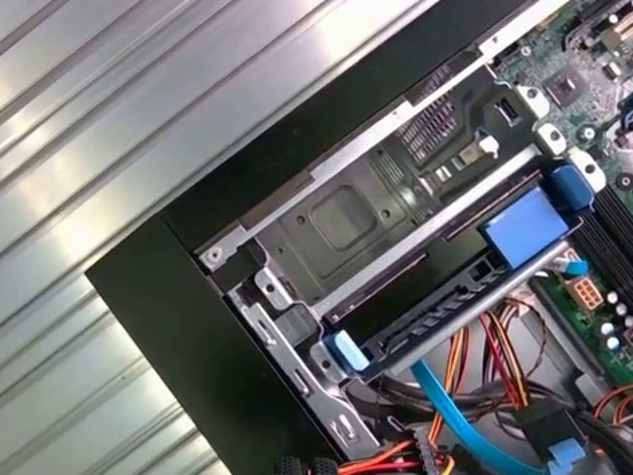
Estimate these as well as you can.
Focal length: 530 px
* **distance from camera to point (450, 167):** 30.7 cm
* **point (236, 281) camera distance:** 19.2 cm
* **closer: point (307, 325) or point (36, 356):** Point (307, 325)
